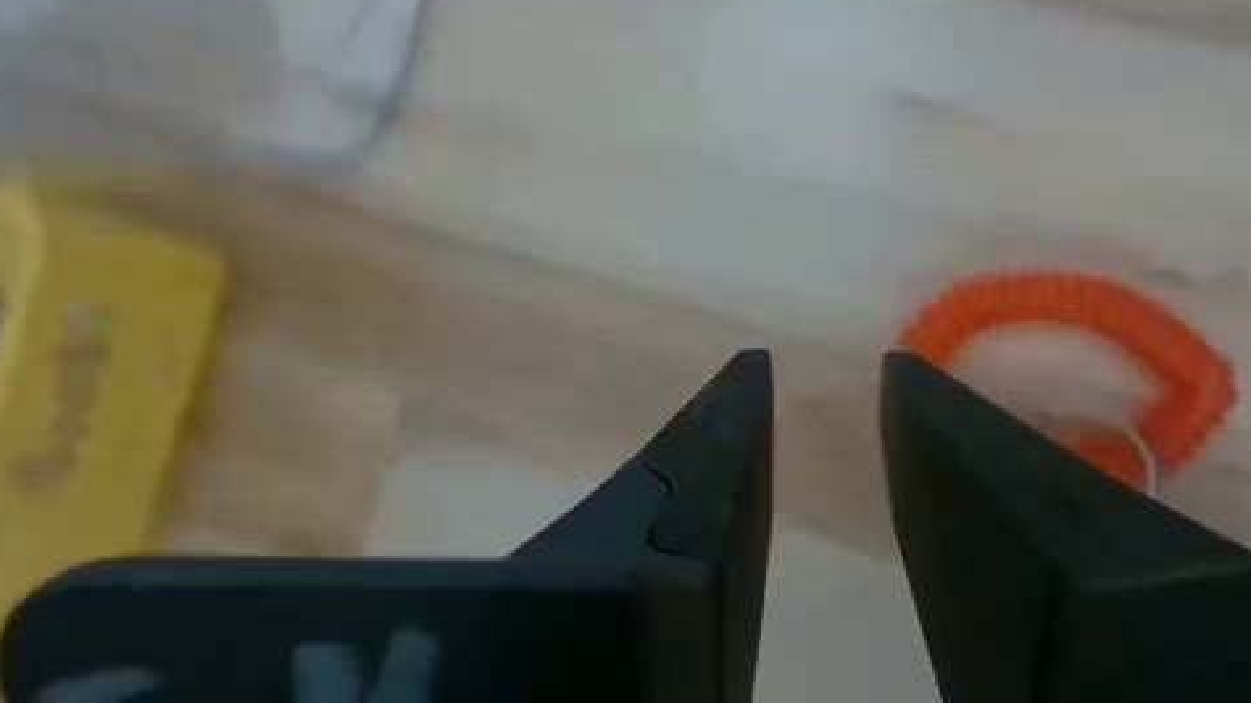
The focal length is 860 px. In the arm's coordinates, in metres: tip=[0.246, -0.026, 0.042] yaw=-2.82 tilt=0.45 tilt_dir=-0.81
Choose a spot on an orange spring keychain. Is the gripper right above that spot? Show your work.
Orange spring keychain: at (996, 298)
Going straight down, the gripper lands at: (861, 344)
Error right in the image ≈ 0.025 m
Error up in the image ≈ 0.009 m
Image right, in the arm's axes = (cos(yaw), sin(yaw)) = (cos(-2.82), sin(-2.82)) = (-0.949, -0.316)
Image up, in the arm's axes = (-sin(yaw), cos(yaw)) = (0.316, -0.949)
Move = error right × image right + error up × image up = 0.025 × (-0.949, -0.316) + 0.009 × (0.316, -0.949) = (-0.021, -0.016) m
New position = tip + move = (0.246, -0.026) + (-0.021, -0.016) = (0.225, -0.042) m
Distance to move = √((-0.021)² + (-0.016)²) = 0.026 m
Lined up (within 0.02 m)? 0.026 ≥ 0.02, so no
